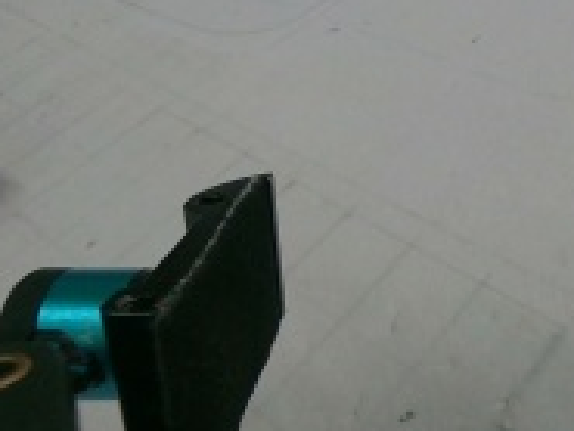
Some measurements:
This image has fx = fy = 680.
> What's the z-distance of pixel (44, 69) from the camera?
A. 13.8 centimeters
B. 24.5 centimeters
B.
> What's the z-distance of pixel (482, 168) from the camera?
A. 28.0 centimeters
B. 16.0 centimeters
B.
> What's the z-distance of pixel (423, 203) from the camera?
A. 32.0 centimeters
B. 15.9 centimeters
B.
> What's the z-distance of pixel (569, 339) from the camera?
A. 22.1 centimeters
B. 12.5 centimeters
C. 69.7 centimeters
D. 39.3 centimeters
B.
